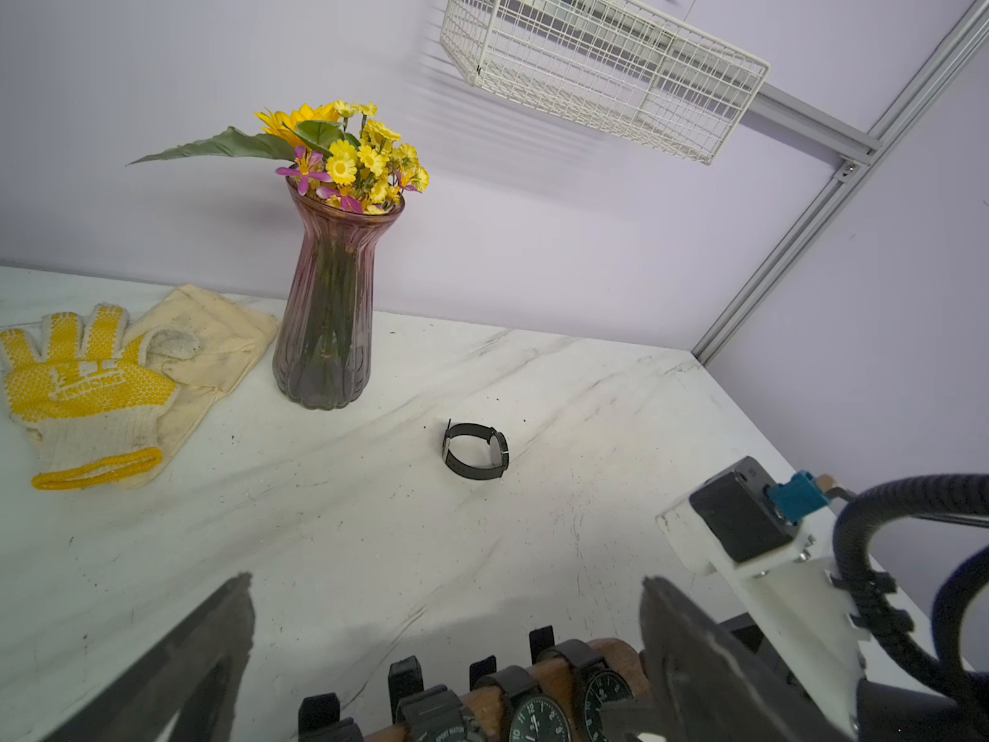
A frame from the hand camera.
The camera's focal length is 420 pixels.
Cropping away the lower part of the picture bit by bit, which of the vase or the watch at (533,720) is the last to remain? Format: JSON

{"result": "the vase"}

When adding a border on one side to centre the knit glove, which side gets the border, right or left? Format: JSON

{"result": "left"}

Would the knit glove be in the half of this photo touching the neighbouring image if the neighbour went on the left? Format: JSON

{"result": "yes"}

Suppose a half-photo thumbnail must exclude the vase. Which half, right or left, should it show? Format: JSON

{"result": "right"}

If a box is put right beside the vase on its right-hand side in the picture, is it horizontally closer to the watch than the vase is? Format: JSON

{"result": "yes"}

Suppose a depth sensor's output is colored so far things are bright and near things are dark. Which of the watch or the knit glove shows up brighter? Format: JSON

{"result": "the knit glove"}

